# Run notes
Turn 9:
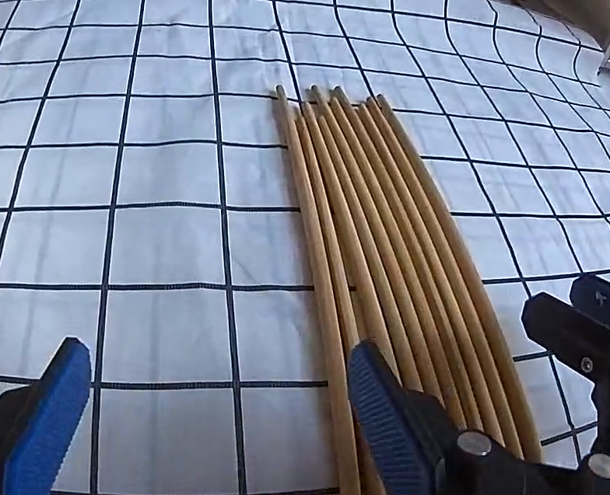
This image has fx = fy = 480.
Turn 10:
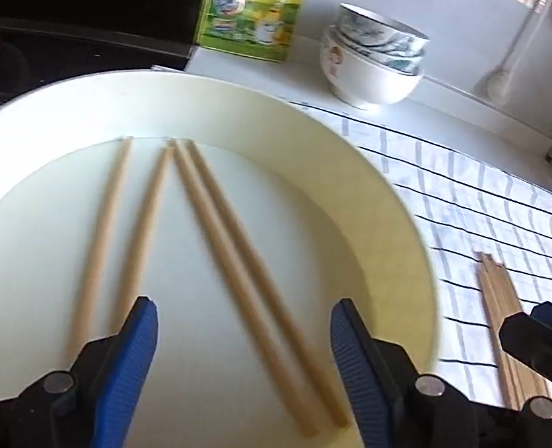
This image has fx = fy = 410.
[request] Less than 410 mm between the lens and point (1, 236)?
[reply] Yes
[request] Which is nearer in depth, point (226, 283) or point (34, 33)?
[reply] Point (226, 283)
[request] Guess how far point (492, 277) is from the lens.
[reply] About 356 mm
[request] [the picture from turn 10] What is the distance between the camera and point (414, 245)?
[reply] About 238 mm
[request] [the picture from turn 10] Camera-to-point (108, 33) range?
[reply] About 448 mm
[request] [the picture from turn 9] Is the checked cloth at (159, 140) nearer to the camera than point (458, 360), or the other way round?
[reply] Point (458, 360)
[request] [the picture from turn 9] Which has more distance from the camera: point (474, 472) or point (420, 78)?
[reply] Point (420, 78)
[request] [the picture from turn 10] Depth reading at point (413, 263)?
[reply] About 236 mm
